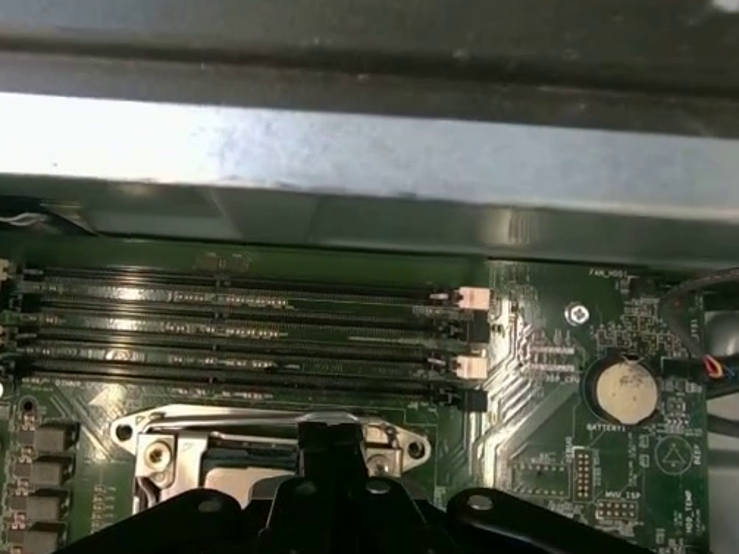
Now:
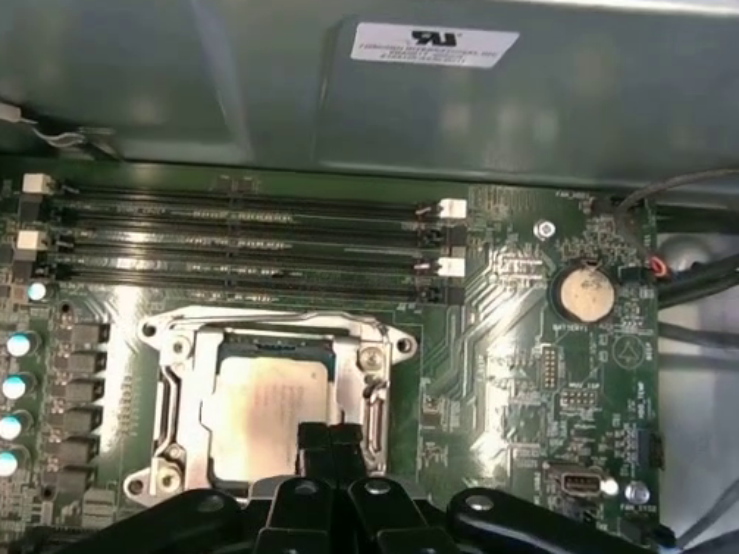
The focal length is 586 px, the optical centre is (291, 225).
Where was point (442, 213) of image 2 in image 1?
[462, 303]
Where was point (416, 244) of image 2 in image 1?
[430, 334]
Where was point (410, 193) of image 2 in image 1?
[422, 272]
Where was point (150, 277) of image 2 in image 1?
[125, 370]
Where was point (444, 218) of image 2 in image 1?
[463, 308]
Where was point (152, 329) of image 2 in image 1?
[127, 431]
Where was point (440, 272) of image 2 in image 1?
[458, 372]
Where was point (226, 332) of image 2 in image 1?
[212, 437]
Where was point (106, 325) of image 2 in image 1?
[74, 426]
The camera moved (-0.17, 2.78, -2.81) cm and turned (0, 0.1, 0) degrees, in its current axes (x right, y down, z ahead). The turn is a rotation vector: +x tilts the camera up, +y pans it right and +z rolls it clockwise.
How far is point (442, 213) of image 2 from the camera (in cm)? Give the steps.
In image 1: (462, 303)
Lens distortion: small
Corrected for the turn = (462, 303) rotated by (0, -0.1, 0) degrees = (461, 303)
Disparity in y = 303 − 213 = 90 px
Pixels from centre = 303 − 225 = 78 px
Depth = (focal length × move down − pixels from centre × move ahead) ÷ disparity = (586 × 2.78 − 78 × (-2.81)) ÷ 90 = (1629.08 − (-219.18)) ÷ 90 = 1848.26 ÷ 90 = 20.5 cm
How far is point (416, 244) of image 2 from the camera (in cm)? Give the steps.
In image 1: (430, 334)
Lens distortion: small
Corrected for the turn = (430, 334) rotated by (0, -0.1, 0) degrees = (429, 334)
Disparity in y = 334 − 244 = 90 px
Pixels from centre = 334 − 225 = 109 px
Depth = (focal length × move down − pixels from centre × move ahead) ÷ disparity = (586 × 2.78 − 109 × (-2.81)) ÷ 90 = (1629.08 − (-306.29)) ÷ 90 = 1935.37 ÷ 90 = 21.5 cm
